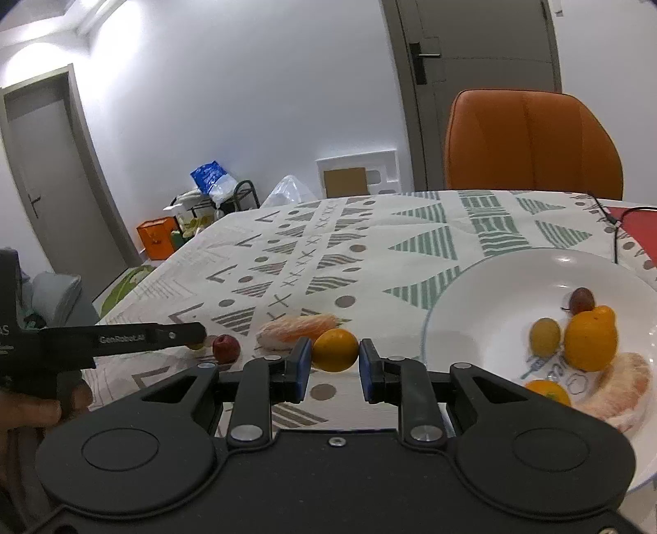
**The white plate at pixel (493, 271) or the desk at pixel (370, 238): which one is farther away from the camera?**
It's the desk.

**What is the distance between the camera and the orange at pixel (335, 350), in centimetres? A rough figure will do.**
The camera is 13 centimetres from the orange at pixel (335, 350).

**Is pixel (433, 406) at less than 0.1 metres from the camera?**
yes

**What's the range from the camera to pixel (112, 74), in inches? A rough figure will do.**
Maybe 61 inches.

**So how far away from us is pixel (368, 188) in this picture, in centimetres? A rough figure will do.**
Looks like 165 centimetres.

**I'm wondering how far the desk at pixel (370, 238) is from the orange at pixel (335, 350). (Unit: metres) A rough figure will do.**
About 0.24 metres, straight-line.

